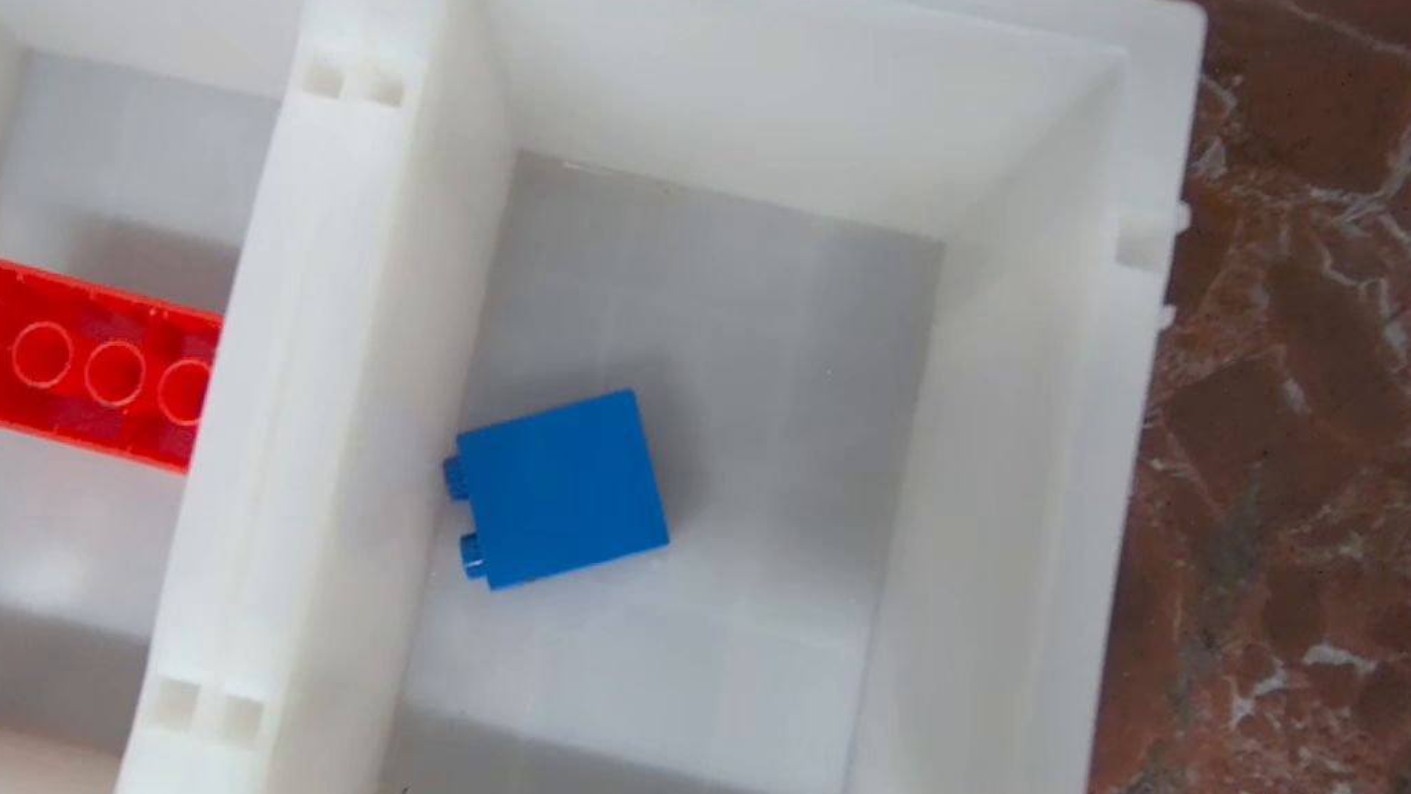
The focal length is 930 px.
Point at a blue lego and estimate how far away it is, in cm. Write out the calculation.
Pixel: (554, 480)
Edge pixels: (473, 513), (652, 466)
Span in pixels = √((652 - 473)² + (513 - 466)²) = 185 px
Real span ≈ 3.8 cm
Depth = focal length × real span / span in pixels = 930 × 3.8 / 185 = 19.1 cm
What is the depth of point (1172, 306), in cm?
21.1
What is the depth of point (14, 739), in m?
0.206
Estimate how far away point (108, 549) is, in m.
0.213
